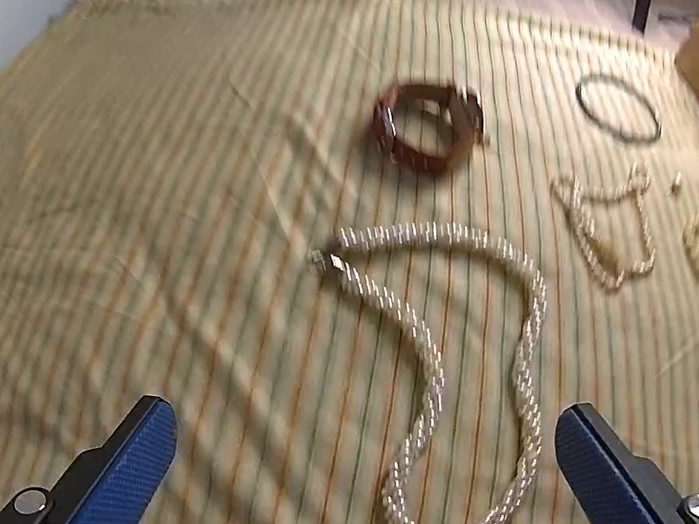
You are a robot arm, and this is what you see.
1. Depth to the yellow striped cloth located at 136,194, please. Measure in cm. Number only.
21.8
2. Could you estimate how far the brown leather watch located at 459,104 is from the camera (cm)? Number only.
24.4
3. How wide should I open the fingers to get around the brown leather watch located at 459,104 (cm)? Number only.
5.9
